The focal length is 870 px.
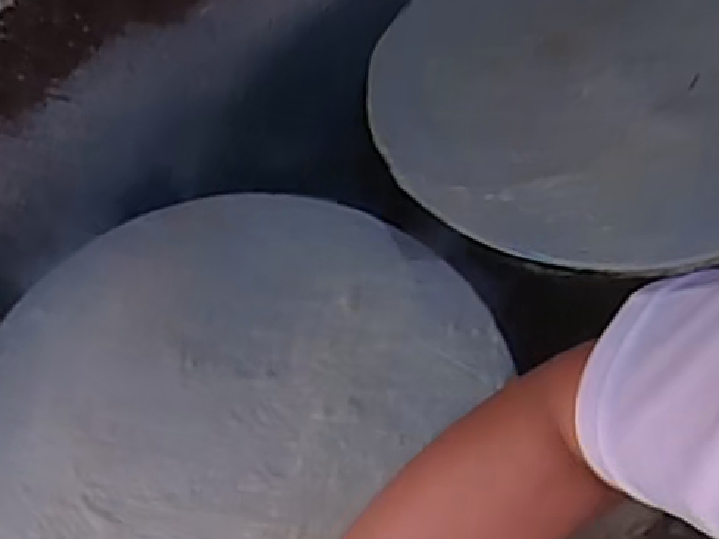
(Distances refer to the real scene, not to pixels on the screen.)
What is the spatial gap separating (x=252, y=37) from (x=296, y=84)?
80 mm

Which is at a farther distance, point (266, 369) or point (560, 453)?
point (266, 369)

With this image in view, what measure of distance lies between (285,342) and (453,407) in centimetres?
12.3

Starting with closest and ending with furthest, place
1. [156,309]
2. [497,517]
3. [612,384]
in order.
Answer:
[612,384] < [497,517] < [156,309]

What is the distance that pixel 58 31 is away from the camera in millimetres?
686

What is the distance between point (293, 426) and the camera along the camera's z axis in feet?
1.834

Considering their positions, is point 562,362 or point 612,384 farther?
point 562,362

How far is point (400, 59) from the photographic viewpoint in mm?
764

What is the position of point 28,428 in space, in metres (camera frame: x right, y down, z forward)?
(-0.223, 0.107, 0.575)

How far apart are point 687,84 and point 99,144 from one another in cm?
48.5

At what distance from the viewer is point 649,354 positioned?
0.346 meters

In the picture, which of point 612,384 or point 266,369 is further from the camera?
point 266,369

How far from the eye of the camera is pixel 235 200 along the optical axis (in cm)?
68.1

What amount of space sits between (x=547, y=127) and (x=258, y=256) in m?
0.251

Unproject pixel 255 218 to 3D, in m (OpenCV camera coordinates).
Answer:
(-0.080, -0.039, 0.670)

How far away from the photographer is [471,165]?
0.692 meters

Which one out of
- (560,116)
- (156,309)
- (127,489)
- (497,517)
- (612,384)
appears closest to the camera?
(612,384)

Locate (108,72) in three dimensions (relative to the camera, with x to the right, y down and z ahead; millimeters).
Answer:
(-215, -167, 752)

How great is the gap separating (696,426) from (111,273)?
0.437 meters

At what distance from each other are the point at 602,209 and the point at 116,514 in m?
0.410

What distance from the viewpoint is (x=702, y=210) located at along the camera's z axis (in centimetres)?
66.1

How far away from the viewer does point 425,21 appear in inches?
31.07

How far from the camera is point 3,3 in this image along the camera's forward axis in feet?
2.071
